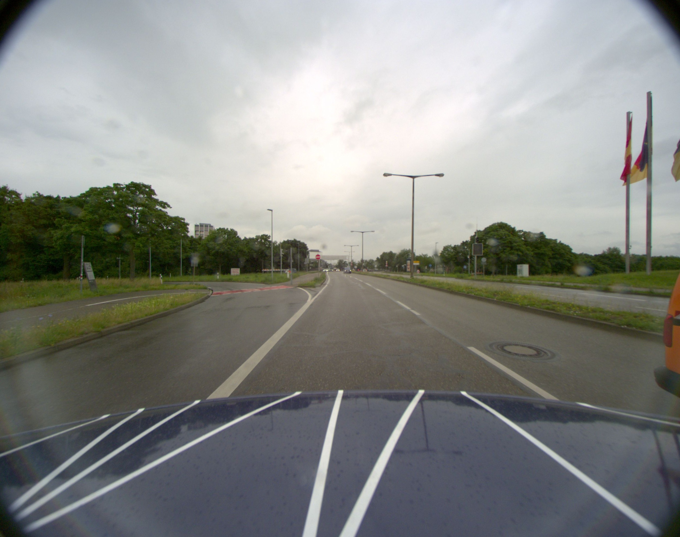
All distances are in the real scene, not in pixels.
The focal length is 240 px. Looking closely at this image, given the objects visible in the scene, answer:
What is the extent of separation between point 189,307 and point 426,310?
991cm

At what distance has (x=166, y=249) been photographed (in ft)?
151

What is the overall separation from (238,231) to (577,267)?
6735cm

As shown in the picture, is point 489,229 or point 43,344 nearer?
point 43,344

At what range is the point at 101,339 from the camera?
5807 millimetres

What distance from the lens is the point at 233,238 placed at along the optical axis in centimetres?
6095

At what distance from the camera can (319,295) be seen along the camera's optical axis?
1392cm

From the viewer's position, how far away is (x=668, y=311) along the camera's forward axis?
2085mm

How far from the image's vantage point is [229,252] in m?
59.7

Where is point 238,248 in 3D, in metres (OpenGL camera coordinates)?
(-26.31, 5.90, -61.08)

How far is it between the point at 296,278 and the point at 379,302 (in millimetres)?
23412

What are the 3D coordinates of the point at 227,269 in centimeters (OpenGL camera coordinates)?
(-3581, 65, -7501)

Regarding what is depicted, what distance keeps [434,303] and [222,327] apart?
7822mm

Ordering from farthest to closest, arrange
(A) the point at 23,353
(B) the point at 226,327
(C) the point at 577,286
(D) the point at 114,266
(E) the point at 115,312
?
(D) the point at 114,266, (E) the point at 115,312, (B) the point at 226,327, (A) the point at 23,353, (C) the point at 577,286

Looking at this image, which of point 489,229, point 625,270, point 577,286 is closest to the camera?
point 625,270

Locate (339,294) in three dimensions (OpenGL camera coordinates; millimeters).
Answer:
(-86, -1299, -13632)

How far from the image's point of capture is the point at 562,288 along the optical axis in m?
3.24

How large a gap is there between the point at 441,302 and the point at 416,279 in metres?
10.4

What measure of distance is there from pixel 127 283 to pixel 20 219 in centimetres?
1637

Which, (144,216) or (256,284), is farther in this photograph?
(256,284)

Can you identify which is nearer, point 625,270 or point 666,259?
point 666,259

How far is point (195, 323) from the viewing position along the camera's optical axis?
749 cm

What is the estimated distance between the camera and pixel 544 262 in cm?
5359
